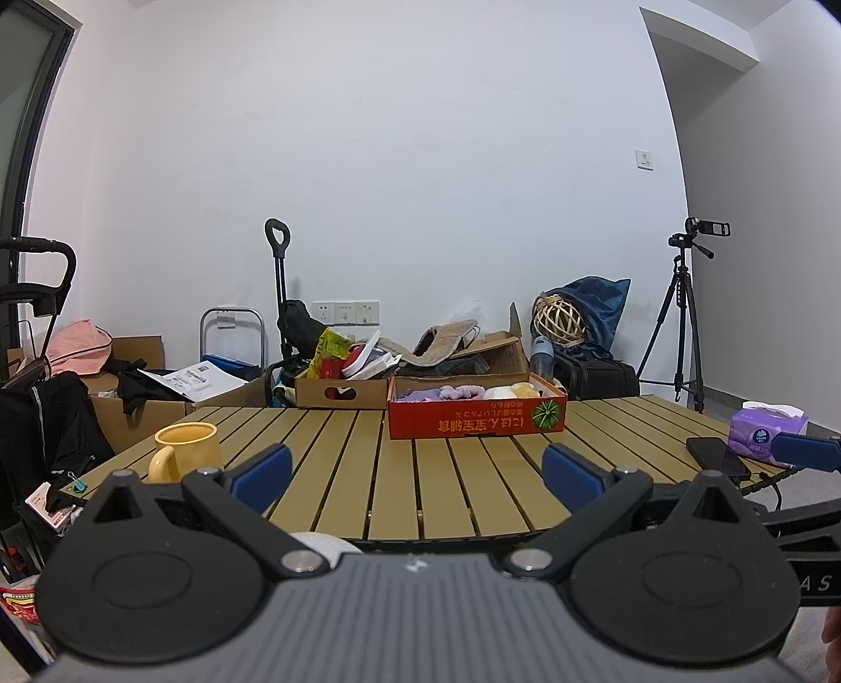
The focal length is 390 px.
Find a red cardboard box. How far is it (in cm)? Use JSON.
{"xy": [512, 416], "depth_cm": 69.4}
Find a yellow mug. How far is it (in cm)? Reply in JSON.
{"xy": [191, 444], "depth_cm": 44.2}
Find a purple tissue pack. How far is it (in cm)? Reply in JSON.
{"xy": [751, 421], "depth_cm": 46.0}
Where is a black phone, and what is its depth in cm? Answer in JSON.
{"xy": [710, 451], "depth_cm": 49.3}
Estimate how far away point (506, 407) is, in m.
0.692
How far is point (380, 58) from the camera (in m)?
1.358
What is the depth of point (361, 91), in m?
1.378
